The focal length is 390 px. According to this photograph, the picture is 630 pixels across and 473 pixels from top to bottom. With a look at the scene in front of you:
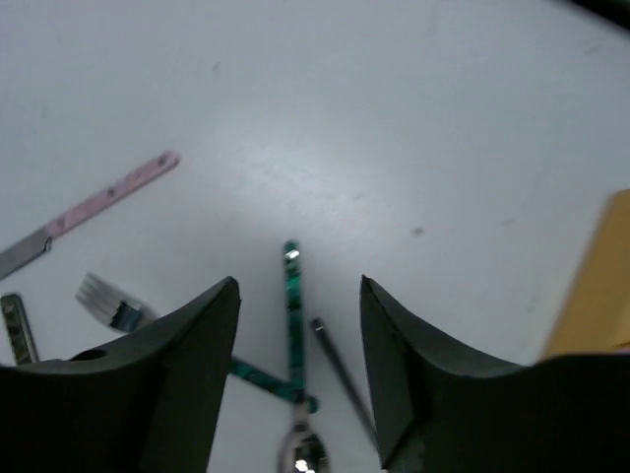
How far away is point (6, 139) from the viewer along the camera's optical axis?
0.31m

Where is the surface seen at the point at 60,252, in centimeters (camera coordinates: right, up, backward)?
(-20.8, -0.8, -31.2)

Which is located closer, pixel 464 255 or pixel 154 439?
pixel 154 439

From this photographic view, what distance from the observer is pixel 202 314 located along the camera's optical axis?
0.10 metres

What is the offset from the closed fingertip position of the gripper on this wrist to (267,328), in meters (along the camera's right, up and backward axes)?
(-0.033, -0.054, -0.167)

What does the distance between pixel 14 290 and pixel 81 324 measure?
0.06 m

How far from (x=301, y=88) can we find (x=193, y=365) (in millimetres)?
272

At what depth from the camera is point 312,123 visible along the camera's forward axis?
12.39 inches

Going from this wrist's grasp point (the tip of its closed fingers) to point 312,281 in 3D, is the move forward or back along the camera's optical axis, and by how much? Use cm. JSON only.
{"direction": "forward", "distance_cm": 16.8}

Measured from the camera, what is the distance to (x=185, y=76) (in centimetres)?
31.1

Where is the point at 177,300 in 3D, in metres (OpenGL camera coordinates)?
(-0.112, -0.047, -0.314)

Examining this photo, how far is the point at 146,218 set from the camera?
31.3 cm

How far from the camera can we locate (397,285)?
0.32 m

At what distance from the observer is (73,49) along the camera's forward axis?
0.31 m

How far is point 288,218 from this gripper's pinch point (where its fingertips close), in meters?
0.17

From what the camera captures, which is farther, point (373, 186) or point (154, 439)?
point (373, 186)

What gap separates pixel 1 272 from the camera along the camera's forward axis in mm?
309

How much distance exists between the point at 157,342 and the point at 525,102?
34.4 cm

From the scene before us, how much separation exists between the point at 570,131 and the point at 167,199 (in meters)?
0.34

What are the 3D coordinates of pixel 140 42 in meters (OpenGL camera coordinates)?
(-0.142, 0.162, -0.310)

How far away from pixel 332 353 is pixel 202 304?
22.1 centimetres

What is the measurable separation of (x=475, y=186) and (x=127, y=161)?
287mm

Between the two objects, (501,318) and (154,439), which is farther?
(501,318)

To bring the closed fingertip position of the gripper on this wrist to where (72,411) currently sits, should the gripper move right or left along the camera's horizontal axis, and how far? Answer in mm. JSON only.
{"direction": "left", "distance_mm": 26}

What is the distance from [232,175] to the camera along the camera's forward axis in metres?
0.31
